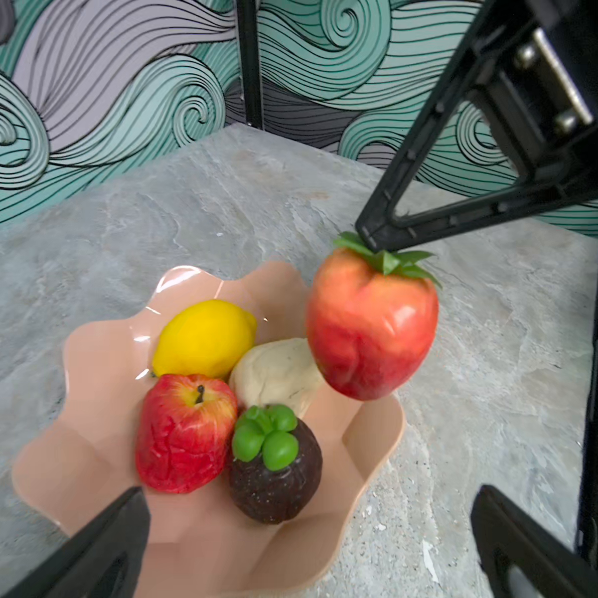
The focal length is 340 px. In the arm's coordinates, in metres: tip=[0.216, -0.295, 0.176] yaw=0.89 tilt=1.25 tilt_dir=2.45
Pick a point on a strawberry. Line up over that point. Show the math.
Strawberry: at (372, 332)
Where the gripper would land: (303, 573)
Offset right in the picture ≈ 0.026 m
Offset up in the picture ≈ 0.054 m
Picture right, in the arm's axes = (cos(yaw), sin(yaw)) = (cos(0.89), sin(0.89)) = (0.629, 0.777)
Picture up, in the arm's axes = (-sin(yaw), cos(yaw)) = (-0.777, 0.629)
Move = offset right × picture right + offset up × picture up = 0.026 × (0.629, 0.777) + 0.054 × (-0.777, 0.629) = (-0.026, 0.054) m
Goal = tip + move = (0.216, -0.295) + (-0.026, 0.054) = (0.190, -0.241) m
Distance to move = √((-0.026)² + 0.054²) = 0.060 m
Lined up before moving (within 0.02 m)? 0.060 ≥ 0.02, so no
